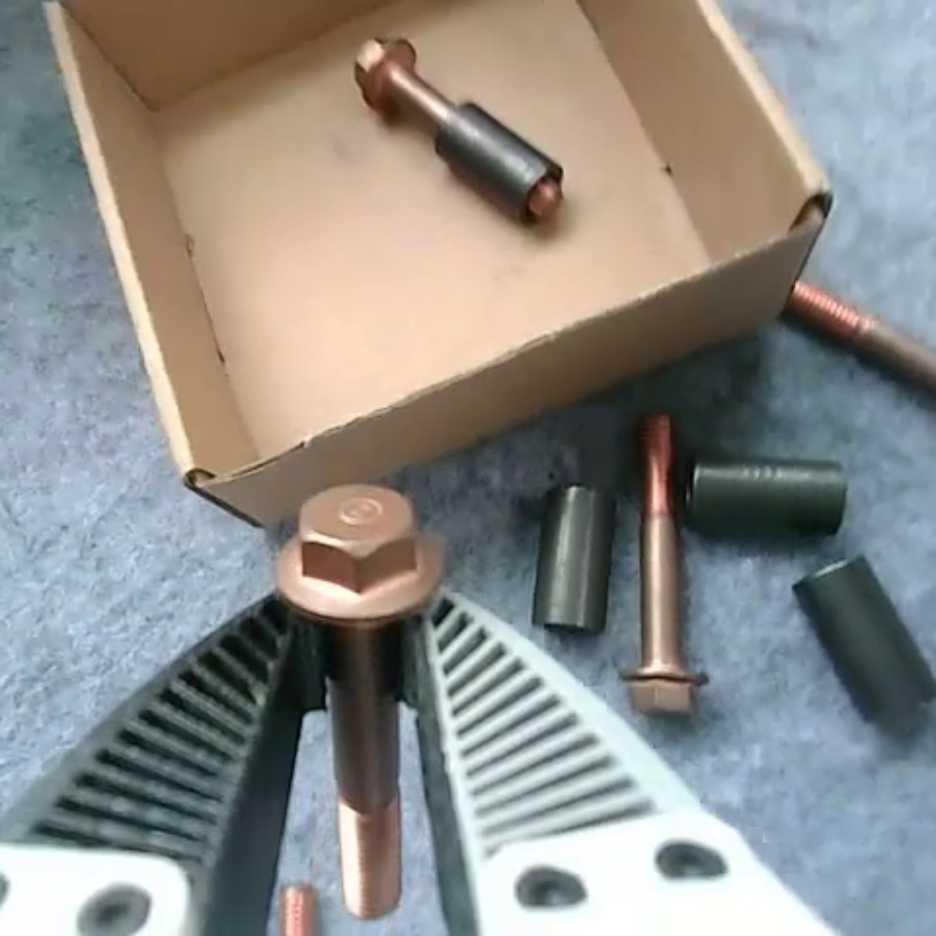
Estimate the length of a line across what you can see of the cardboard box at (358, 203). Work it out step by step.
Physical size ≈ 15.4 cm
Edge pixels: (119, 275), (763, 82)
Size in pixels = sqrt((763 - 119)^2 + (275 - 82)^2) = 672 px
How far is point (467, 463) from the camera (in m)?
0.241
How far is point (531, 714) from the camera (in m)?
0.095
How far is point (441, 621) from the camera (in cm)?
11.0
